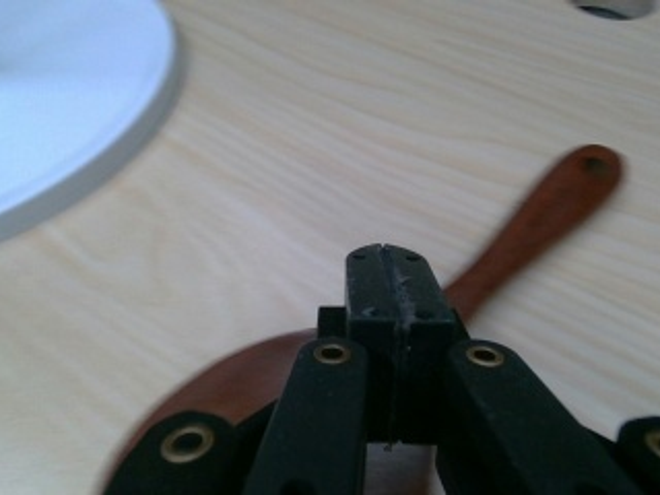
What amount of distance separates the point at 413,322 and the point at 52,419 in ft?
0.402

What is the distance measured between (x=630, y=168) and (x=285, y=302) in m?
0.150

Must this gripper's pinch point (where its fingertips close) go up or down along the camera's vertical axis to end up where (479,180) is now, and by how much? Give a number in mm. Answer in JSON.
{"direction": "up", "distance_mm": 34}

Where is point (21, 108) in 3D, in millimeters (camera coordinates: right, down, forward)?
(-139, -63, 203)

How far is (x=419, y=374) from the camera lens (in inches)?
2.92

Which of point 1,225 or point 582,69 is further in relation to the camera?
point 582,69

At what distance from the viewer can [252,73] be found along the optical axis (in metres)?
0.227

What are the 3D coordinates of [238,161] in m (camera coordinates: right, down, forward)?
(-0.039, -0.037, 0.192)

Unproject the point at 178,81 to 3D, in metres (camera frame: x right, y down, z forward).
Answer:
(-0.075, -0.083, 0.223)

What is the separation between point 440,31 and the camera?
24.1 cm

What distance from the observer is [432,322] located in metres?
0.072

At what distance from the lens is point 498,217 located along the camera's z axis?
17.0cm

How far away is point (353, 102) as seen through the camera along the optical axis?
0.211 m

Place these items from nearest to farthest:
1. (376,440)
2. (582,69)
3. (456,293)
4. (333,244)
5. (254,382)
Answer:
(376,440) → (254,382) → (456,293) → (333,244) → (582,69)

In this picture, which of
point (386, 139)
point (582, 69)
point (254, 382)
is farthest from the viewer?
point (582, 69)

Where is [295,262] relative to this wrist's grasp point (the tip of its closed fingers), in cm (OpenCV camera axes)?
(-2.3, -0.1, 5.0)

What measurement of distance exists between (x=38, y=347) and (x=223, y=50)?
170mm

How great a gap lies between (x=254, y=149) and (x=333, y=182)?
4.0cm

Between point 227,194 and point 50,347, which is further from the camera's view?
point 227,194

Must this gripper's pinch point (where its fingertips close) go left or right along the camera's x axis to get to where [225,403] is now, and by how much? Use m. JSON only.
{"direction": "left", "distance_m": 0.036}

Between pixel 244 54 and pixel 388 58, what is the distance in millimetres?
76

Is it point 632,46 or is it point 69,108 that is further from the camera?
point 632,46

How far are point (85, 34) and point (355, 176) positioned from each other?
6.60 inches

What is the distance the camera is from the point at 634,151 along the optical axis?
186 mm

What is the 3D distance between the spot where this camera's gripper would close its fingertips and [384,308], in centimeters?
3.4

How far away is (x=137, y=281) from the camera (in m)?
0.161

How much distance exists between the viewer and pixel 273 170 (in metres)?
0.189
